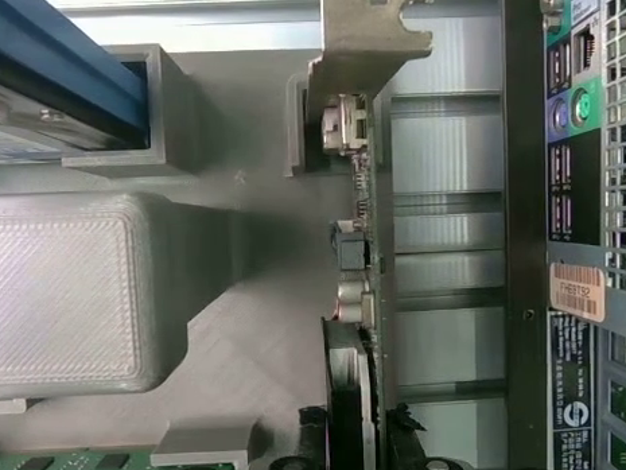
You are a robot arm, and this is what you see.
[request] Estimate the distance from the camera to the spot at pixel (112, 255). (Unit: m) Digits only.
[reply] 0.07
[request] What depth does the camera see the spot at pixel (123, 98) at, in m? Digits only.
[reply] 0.15
[request] Pick the farther one: the spot at pixel (430, 236) or the spot at pixel (51, 49).
[reply] spot at pixel (430, 236)
